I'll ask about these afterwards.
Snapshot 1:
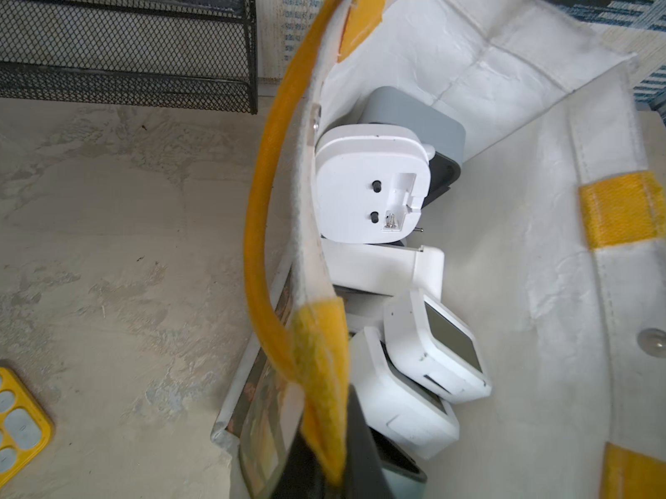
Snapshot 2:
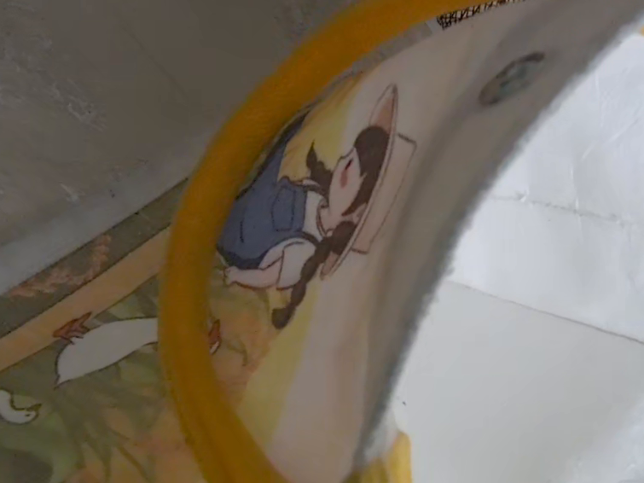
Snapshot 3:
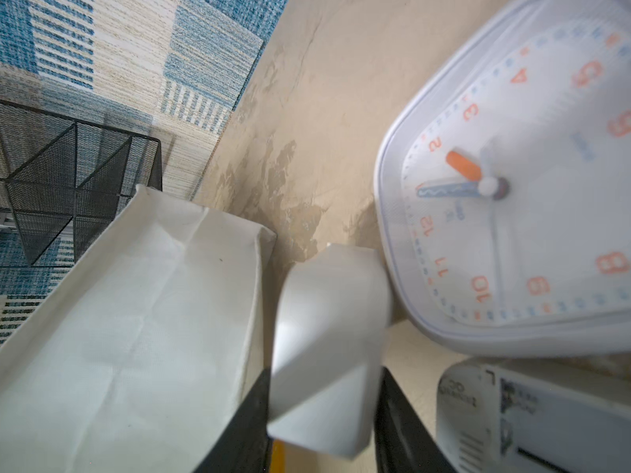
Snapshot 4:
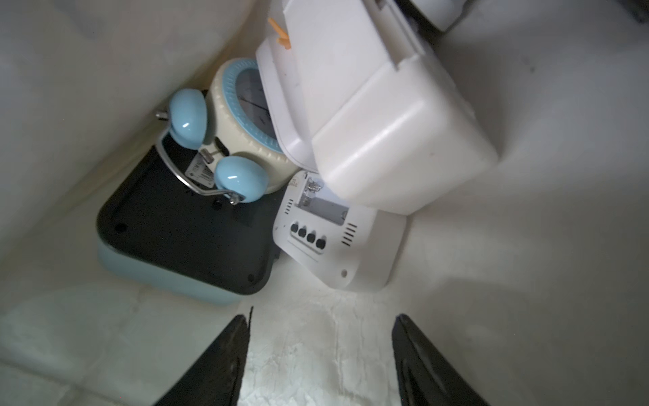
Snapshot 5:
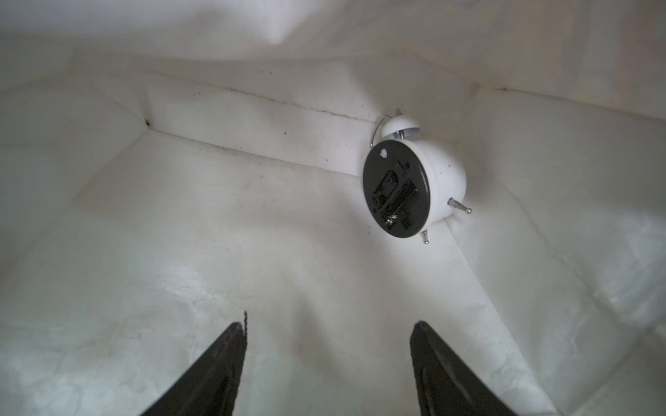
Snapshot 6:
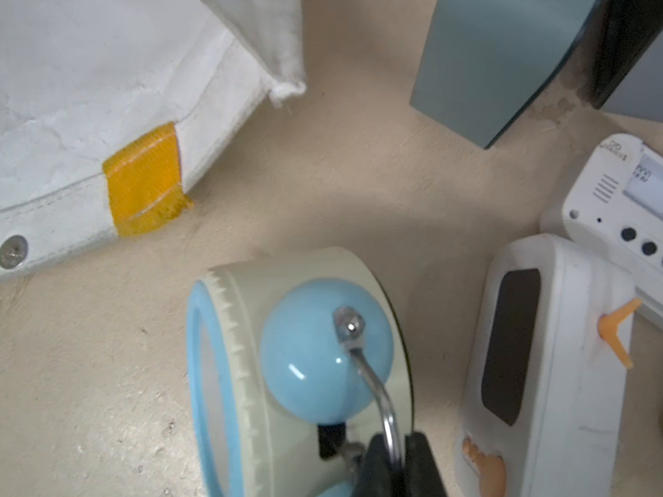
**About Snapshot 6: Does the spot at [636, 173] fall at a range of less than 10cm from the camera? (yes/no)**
no

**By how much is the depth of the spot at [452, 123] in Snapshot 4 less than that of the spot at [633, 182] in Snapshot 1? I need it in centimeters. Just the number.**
7.7

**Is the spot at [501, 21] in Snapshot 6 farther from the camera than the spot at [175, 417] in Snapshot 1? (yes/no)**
no

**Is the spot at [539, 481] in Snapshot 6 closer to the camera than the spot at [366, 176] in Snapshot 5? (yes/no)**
yes

